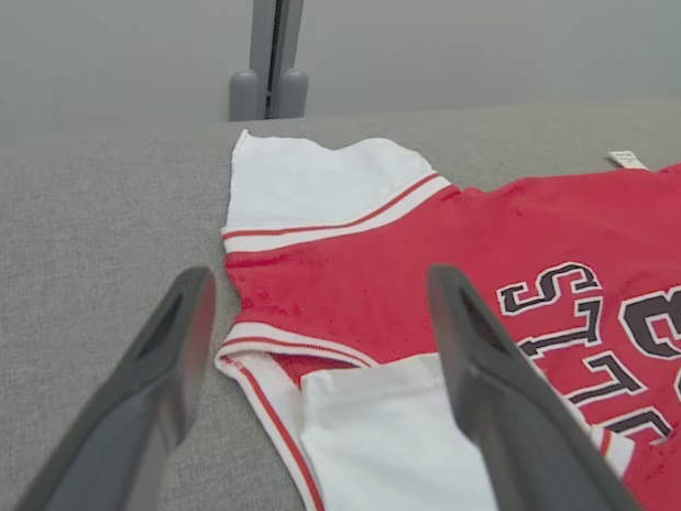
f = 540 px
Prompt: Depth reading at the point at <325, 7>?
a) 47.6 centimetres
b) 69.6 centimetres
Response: b

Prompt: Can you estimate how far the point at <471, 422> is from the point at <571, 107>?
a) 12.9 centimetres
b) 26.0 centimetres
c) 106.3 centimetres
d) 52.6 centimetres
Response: d

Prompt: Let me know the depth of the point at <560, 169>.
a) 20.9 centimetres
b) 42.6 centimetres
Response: b

